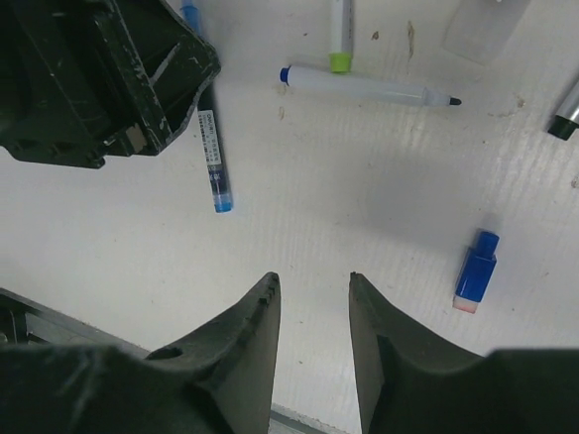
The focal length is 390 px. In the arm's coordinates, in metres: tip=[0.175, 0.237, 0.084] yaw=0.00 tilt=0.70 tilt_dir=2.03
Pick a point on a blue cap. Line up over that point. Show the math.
Blue cap: pixel (479, 268)
Where the gripper would land: (358, 238)
Gap right in the picture ≈ 0.061 m
Gap up in the picture ≈ -0.006 m
Picture right, in the arm's axes = (cos(yaw), sin(yaw)) = (cos(0.00), sin(0.00)) = (1.000, 0.000)
Picture up, in the arm's axes = (-sin(yaw), cos(yaw)) = (0.000, 1.000)
Move = gap right × picture right + gap up × picture up = 0.061 × (1.000, 0.000) + (-0.006) × (0.000, 1.000) = (0.061, -0.006) m
Goal = tip + move = (0.175, 0.237) + (0.061, -0.006) = (0.236, 0.231) m
Length of the move = √(0.061² + (-0.006)²) = 0.061 m
Lined up before moving (within 0.02 m)? 0.061 ≥ 0.02, so no
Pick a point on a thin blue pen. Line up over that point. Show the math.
Thin blue pen: pixel (214, 157)
Where the gripper would land: (358, 238)
Gap right in the picture ≈ -0.084 m
Gap up in the picture ≈ 0.042 m
Picture right, in the arm's axes = (cos(yaw), sin(yaw)) = (cos(0.00), sin(0.00)) = (1.000, 0.000)
Picture up, in the arm's axes = (-sin(yaw), cos(yaw)) = (0.000, 1.000)
Move = gap right × picture right + gap up × picture up = -0.084 × (1.000, 0.000) + 0.042 × (0.000, 1.000) = (-0.084, 0.042) m
Goal = tip + move = (0.175, 0.237) + (-0.084, 0.042) = (0.091, 0.279) m
Length of the move = √((-0.084)² + 0.042²) = 0.094 m
Lined up before moving (within 0.02 m)? 0.094 ≥ 0.02, so no
